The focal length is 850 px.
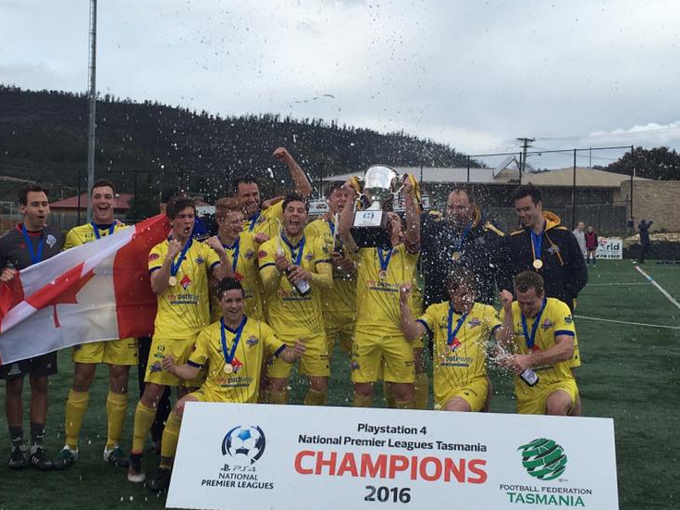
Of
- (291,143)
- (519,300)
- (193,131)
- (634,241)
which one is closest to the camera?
(519,300)

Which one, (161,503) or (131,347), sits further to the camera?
(131,347)

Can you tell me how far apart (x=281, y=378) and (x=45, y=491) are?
5.44 ft

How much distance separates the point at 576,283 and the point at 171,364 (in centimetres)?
298

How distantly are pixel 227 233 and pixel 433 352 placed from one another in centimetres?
167

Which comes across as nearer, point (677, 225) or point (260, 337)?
point (260, 337)

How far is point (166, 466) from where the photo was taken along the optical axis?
18.0 feet

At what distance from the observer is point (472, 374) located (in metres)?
5.62

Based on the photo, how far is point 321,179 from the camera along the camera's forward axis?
2946cm

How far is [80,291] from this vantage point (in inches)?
244

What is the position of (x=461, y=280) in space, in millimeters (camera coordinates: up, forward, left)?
(-176, 5845, -825)

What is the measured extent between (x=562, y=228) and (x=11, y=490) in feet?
13.9

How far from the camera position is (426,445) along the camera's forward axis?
4.66 meters

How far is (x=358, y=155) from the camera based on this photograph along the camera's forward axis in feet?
92.0

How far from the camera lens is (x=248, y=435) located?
4796mm

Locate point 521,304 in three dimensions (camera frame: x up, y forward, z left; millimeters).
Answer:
(-321, 5530, -1166)

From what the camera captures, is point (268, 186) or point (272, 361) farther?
point (268, 186)

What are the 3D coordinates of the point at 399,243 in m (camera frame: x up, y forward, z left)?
(0.08, 6.10, -0.42)

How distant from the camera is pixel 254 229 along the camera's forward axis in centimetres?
657

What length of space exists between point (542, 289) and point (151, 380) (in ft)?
8.58

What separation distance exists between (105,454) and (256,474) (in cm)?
189

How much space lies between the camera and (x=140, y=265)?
6.25 meters

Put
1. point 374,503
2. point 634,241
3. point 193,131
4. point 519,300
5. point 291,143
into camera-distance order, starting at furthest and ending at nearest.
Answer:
point 193,131
point 634,241
point 291,143
point 519,300
point 374,503
